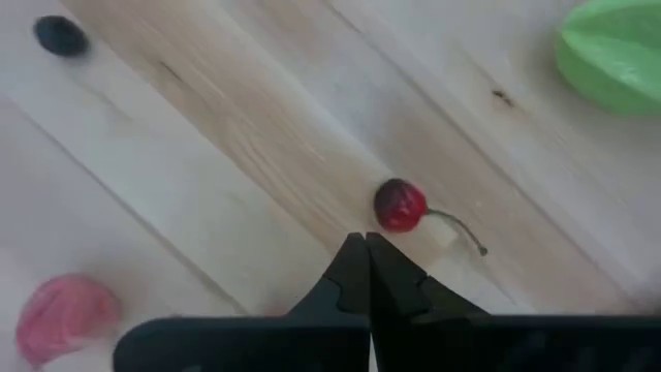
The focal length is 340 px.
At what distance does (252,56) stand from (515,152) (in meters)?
0.123

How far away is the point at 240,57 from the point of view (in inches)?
5.56

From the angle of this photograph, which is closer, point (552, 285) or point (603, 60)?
point (603, 60)

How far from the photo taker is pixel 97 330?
128 mm

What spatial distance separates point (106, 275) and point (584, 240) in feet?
0.696

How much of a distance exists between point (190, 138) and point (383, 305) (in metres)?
0.108

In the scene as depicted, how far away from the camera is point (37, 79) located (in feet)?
0.449

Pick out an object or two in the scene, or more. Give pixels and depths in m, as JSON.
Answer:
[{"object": "small red cherry", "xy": [401, 205], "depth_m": 0.138}]

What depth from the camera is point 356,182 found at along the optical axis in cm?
14.6

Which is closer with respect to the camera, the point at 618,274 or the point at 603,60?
the point at 603,60

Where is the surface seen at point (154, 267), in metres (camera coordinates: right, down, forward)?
(-0.076, 0.034, 0.143)

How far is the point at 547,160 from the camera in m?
0.151

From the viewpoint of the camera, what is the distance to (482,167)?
5.86 inches

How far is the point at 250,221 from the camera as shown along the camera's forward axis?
5.67 inches

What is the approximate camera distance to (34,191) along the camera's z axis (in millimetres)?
139

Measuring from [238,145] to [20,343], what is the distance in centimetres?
10.5

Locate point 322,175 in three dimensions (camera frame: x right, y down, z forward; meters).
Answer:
(-0.004, -0.006, 0.145)
